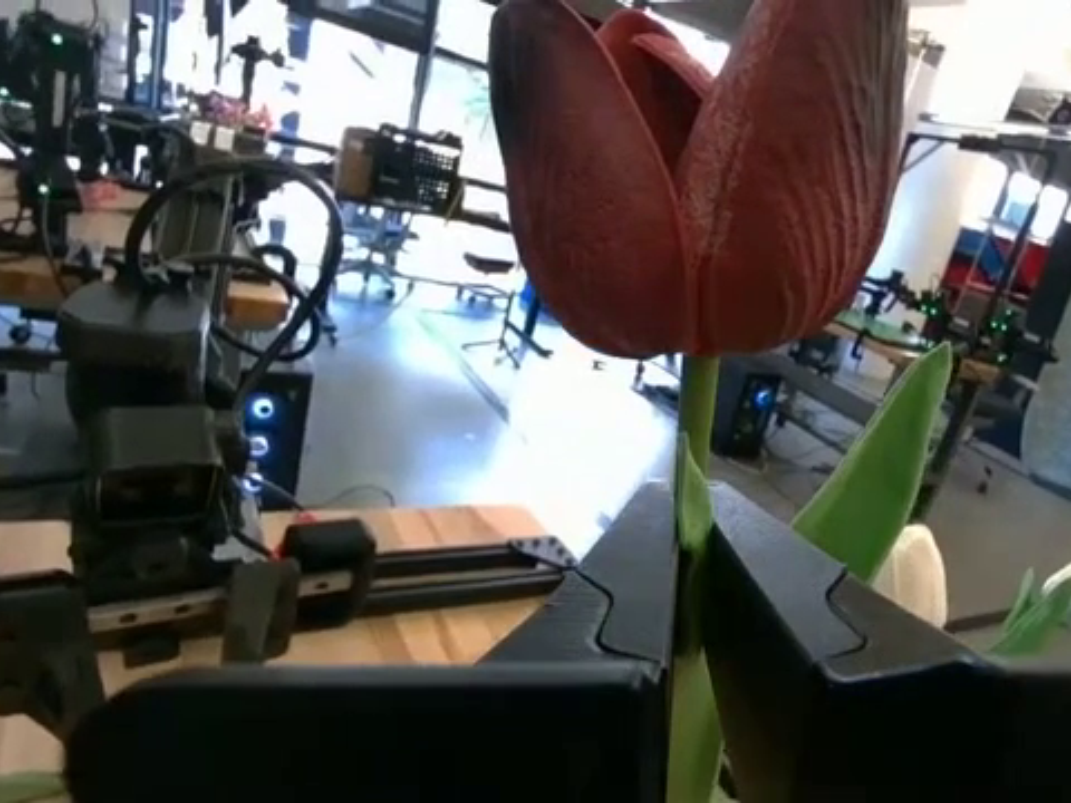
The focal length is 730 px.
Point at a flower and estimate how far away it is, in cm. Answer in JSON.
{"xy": [701, 186], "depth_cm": 8.6}
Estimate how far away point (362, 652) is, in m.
0.600
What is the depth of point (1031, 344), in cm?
376.7
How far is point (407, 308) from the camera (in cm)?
484.4
